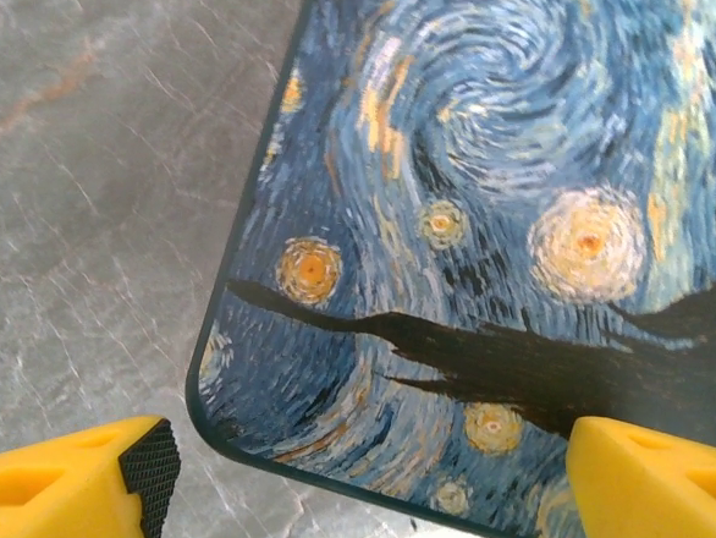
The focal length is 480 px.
Which sits closer to the camera, point (125, 23) or point (715, 325), in this frame?

point (715, 325)

Need depth of point (613, 405) from the camera. Use meters. Digits only.

0.094

Which sits further from the lens, point (551, 78) or point (88, 104)?

point (88, 104)

what is distance between point (715, 325) and point (551, 78)
Use meters. Digits only.

0.060

which one is more distant point (414, 247) or point (632, 489)

point (414, 247)

